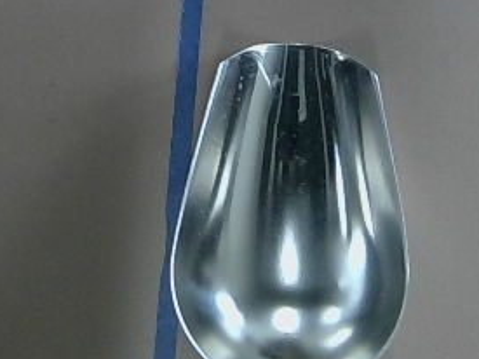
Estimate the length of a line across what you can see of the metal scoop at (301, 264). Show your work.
Real size ≈ 10.2 cm
Endpoints: (171, 264), (406, 264)
Apparent size = 406 - 171 = 235 px
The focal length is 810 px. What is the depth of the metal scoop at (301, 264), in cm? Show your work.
Depth = focal length * real size / apparent size = 810 * 10.2 / 235 = 35.2 cm
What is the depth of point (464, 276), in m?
0.365
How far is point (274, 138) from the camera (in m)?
0.357
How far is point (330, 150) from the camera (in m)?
0.354
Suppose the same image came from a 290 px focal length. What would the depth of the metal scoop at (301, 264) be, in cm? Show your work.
Depth = focal length * real size / apparent size = 290 * 10.2 / 235 = 12.6 cm
